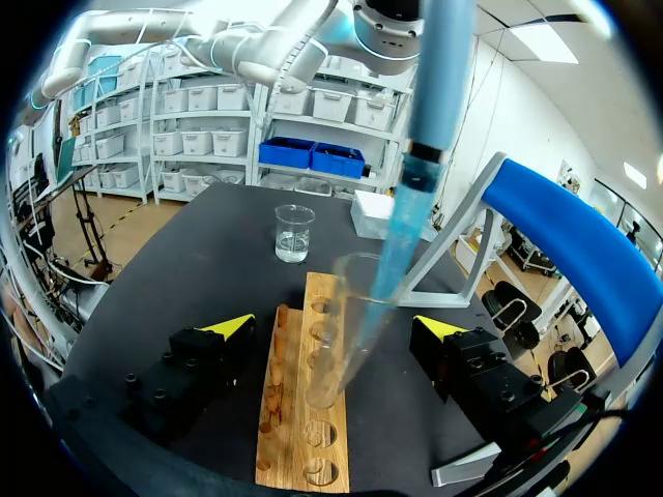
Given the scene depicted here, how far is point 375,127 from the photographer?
4.889ft

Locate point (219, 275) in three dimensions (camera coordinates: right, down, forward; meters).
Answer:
(-0.185, 0.053, 0.308)

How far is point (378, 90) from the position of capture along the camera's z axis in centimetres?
158.8

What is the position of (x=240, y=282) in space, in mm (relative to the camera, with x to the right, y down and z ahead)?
(-146, 61, 310)

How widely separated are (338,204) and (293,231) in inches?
12.14

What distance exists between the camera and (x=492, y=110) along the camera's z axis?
5.837 feet

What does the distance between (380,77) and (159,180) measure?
245.6cm

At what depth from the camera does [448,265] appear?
471mm

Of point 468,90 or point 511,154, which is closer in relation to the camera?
point 468,90

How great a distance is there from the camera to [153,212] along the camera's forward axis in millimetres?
1619

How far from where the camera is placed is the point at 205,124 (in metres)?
1.748

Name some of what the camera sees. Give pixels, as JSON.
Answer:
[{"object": "tube", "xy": [341, 341]}]

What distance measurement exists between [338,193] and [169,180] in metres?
1.770

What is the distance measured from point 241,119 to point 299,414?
7.574ft

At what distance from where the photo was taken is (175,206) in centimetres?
179.4

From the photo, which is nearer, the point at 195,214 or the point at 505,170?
the point at 505,170

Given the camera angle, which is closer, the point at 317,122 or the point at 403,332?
the point at 403,332

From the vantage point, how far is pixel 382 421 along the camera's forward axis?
174mm
